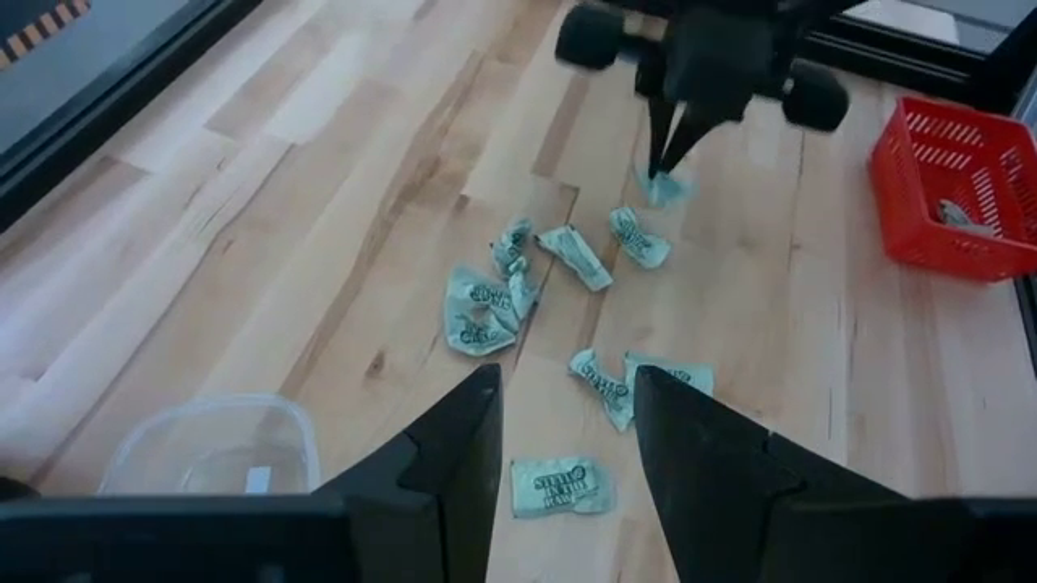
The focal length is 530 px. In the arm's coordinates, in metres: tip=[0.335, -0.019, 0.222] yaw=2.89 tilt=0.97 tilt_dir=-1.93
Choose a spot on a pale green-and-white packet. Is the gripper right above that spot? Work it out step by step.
Pale green-and-white packet: pixel (563, 485)
Going straight down, the gripper lands at: (482, 556)
Gap right in the image: about 0.045 m
Gap up in the image: about 0.038 m
Image right, in the arm's axes = (cos(yaw), sin(yaw)) = (cos(2.89), sin(2.89)) = (-0.969, 0.249)
Image up, in the arm's axes = (-sin(yaw), cos(yaw)) = (-0.249, -0.969)
Move = gap right * image right + gap up * image up = 0.045 * (-0.969, 0.249) + 0.038 * (-0.249, -0.969) = (-0.053, -0.026) m
Target = tip + move = (0.335, -0.019) + (-0.053, -0.026) = (0.282, -0.045) m
Length of the move = sqrt((-0.053)^2 + (-0.026)^2) = 0.059 m
Lined up (within 0.02 m)? 0.059 >= 0.02, so no
